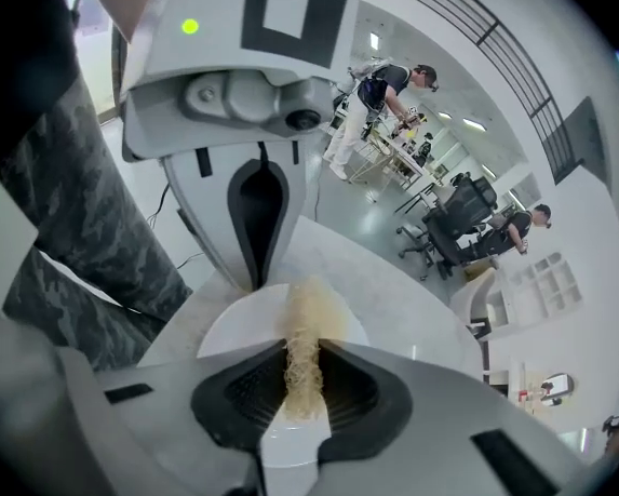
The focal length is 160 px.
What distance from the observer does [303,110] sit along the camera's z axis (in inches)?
2.52

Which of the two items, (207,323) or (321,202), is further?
(321,202)

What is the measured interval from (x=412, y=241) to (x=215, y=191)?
7.460 feet

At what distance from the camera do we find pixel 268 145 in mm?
85

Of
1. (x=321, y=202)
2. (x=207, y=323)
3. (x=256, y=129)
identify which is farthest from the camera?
(x=321, y=202)

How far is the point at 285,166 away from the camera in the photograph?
0.331ft

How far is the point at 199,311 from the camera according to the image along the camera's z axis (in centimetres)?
10.7

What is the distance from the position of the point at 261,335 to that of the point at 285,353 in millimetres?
42

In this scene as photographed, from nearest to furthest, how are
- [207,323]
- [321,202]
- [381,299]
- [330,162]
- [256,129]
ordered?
[256,129]
[207,323]
[381,299]
[321,202]
[330,162]

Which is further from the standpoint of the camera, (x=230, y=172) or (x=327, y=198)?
(x=327, y=198)

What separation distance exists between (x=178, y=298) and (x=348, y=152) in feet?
6.94

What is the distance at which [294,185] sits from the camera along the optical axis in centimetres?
11.2

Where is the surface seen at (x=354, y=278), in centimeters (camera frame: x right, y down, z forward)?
(5.5, 3.6, 19.0)

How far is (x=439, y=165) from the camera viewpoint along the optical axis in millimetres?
3389

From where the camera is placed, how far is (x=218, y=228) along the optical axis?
0.08 m

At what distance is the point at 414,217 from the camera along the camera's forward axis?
2315 mm

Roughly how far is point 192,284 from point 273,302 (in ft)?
2.83

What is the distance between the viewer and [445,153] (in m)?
3.21

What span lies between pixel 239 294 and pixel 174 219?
3.659ft

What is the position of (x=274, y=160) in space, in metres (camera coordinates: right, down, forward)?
(-0.021, -0.054, 0.092)

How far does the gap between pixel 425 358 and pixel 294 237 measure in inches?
9.66

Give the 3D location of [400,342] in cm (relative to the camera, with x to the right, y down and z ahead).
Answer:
(11.4, 11.6, 17.0)
